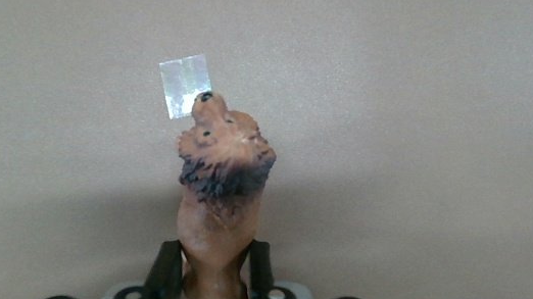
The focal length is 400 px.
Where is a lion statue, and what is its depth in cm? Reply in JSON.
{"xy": [219, 204], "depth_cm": 12.7}
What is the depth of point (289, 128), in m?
0.20
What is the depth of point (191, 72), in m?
0.20
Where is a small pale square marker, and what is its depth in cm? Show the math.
Pixel: (186, 86)
Edges: (163, 91), (209, 82)
Size in the image = √((209 − 163)² + (91 − 82)²) = 47 px
Physical size ≈ 2.4 cm
Depth = focal length × physical size / size in the image = 400 × 2.4 / 47 = 20.4 cm
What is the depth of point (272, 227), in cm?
19.6
